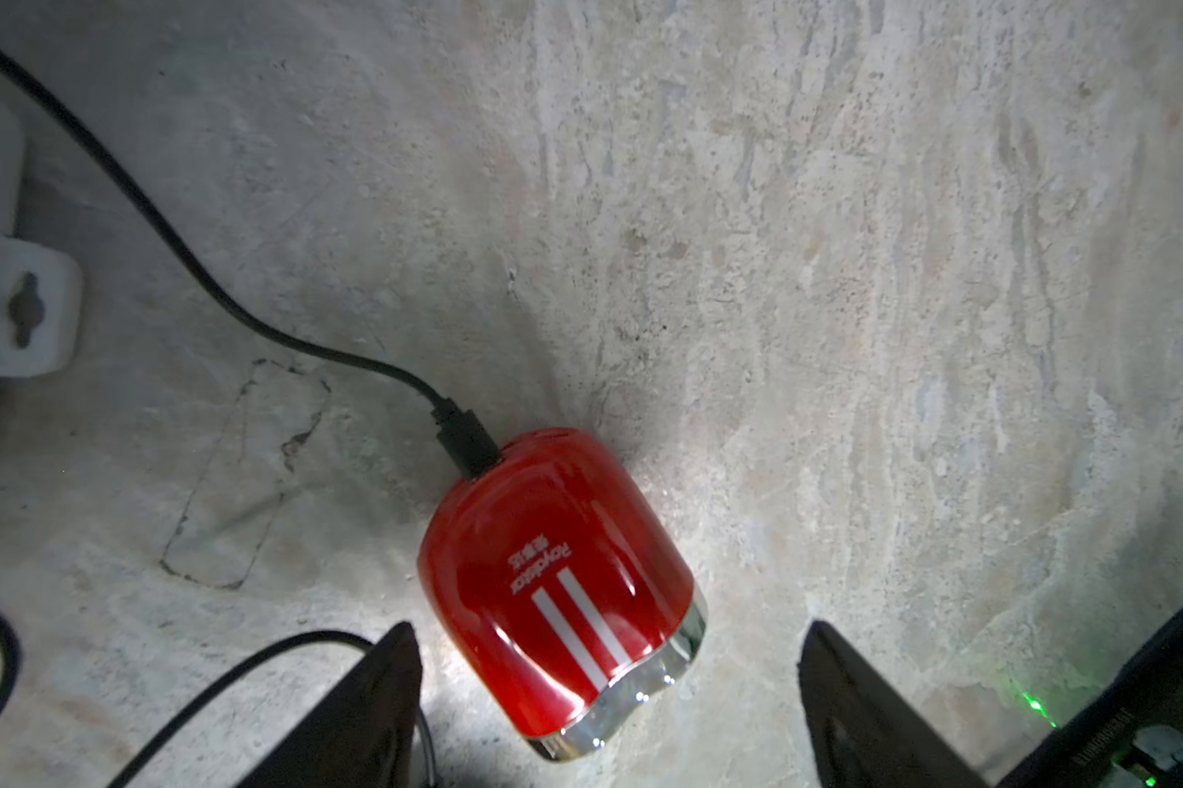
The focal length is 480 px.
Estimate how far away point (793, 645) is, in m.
0.17
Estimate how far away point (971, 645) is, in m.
0.19
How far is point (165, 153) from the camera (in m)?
0.11
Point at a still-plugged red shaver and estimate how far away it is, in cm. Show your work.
Location: (556, 591)
Opposite edges: (480, 477), (644, 701)
Span in pixels = sqrt((644 - 480)^2 + (701 - 477)^2) = 278 px
Real span ≈ 6.3 cm
Depth = focal length * real span / span in pixels = 480 * 6.3 / 278 = 10.9 cm
